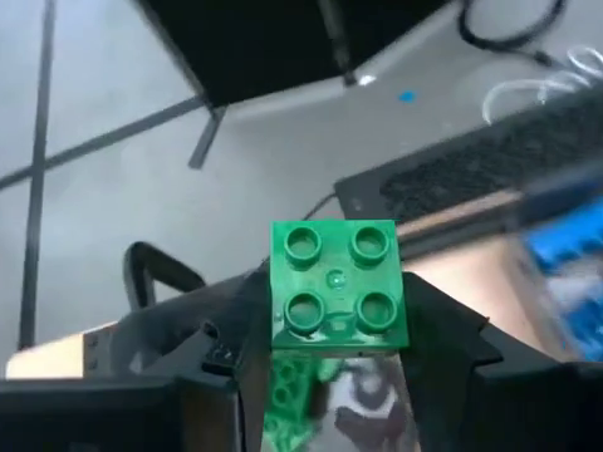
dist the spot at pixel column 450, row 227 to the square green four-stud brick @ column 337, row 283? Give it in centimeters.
24.5
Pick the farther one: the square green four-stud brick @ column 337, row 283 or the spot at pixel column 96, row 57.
spot at pixel column 96, row 57
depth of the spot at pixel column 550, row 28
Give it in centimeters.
131.8
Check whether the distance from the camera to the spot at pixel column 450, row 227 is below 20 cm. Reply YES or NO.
NO
